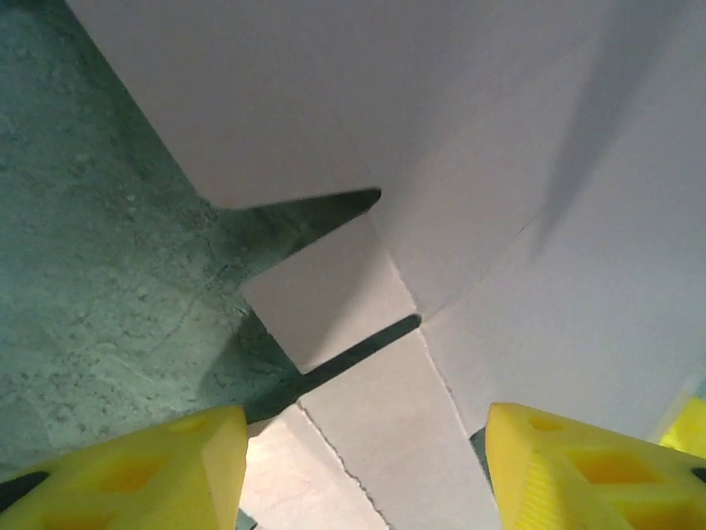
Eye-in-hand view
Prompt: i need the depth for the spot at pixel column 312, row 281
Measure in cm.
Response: 11.1 centimetres.

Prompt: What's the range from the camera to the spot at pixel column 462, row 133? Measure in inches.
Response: Its depth is about 4.6 inches.

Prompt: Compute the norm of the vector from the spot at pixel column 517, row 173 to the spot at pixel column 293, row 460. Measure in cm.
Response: 10.5 centimetres or so.

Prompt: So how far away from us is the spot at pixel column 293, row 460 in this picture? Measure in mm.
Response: 119 millimetres from the camera.

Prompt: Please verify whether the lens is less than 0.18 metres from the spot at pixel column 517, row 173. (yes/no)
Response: Yes.

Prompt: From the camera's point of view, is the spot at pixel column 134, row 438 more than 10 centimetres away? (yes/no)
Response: No.

